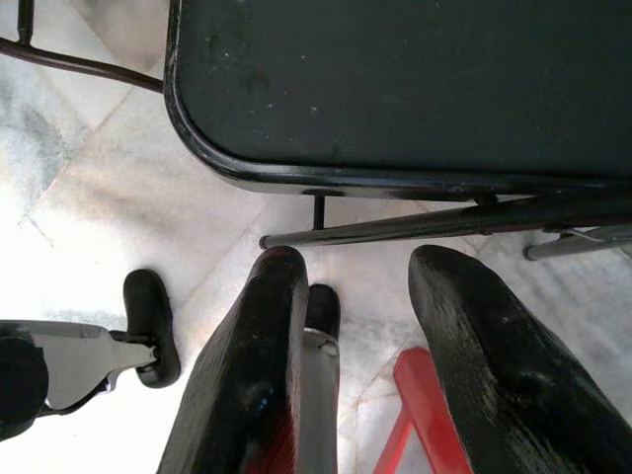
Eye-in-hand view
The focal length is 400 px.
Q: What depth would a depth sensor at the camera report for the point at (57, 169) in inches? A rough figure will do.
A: Roughly 27 inches from the viewpoint.
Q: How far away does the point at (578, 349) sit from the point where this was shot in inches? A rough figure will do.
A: The camera is 25 inches from the point at (578, 349).
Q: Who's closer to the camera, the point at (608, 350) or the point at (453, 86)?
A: The nearer one is the point at (453, 86).
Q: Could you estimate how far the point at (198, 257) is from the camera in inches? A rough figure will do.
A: Somewhere near 26 inches.
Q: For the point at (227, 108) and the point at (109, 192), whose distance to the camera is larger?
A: That would be the point at (109, 192).
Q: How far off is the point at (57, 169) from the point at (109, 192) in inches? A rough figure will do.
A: I'd say 4 inches.
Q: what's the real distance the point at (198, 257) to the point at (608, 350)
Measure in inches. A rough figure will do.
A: I'd say 27 inches.
